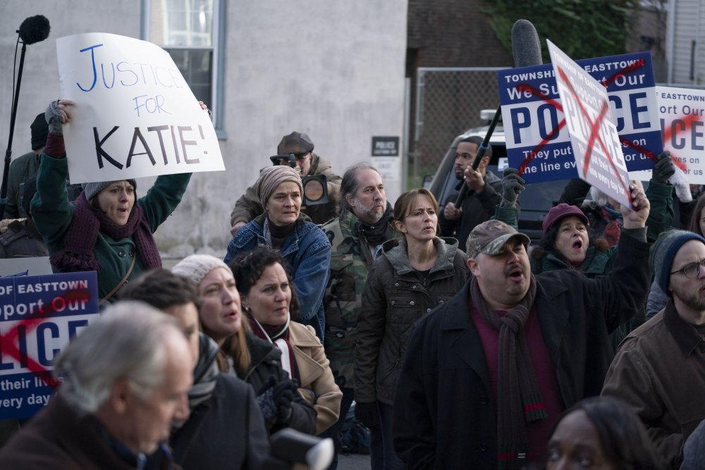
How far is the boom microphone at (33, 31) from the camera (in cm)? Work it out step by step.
Opposite edges: (17, 30), (50, 30)
Physical size across the line of sight ≈ 21.4 cm
Apparent size = 50 − 17 = 33 px
Focal length ≈ 1010 px
Distance from the camera = focal length × physical size / apparent size = 1010 × 21.4 / 33 = 655.0 cm
